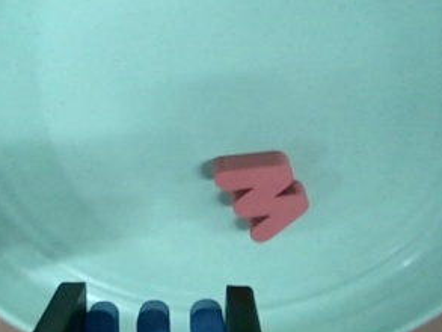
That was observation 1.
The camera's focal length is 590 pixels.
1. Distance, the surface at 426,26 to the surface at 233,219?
92 millimeters
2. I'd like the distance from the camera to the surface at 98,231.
213 millimeters
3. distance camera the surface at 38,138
189 millimeters
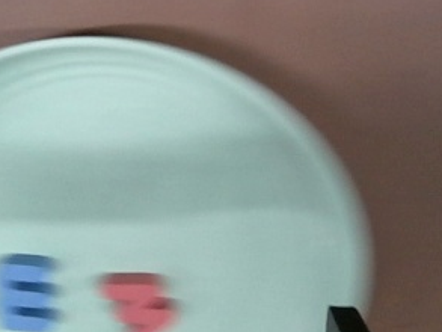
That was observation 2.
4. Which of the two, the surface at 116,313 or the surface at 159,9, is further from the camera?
The surface at 116,313
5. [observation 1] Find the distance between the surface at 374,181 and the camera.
207 millimeters
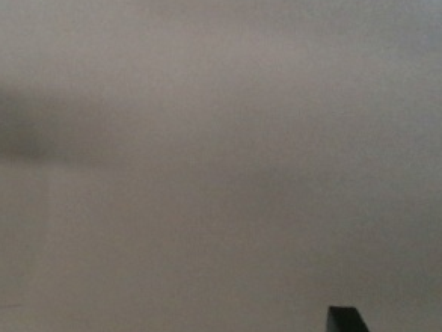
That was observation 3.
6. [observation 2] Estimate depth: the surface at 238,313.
266 millimeters
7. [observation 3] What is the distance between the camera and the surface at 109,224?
295 millimeters
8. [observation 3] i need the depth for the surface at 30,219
288 millimeters
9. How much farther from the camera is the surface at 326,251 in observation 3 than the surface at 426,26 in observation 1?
149 millimeters
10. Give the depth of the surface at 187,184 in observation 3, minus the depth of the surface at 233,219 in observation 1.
79 millimeters
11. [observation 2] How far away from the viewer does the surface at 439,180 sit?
245 millimeters
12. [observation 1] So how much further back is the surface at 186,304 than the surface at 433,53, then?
57 millimeters
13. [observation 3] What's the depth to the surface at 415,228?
324 millimeters
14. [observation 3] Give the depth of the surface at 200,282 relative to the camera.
318 millimeters
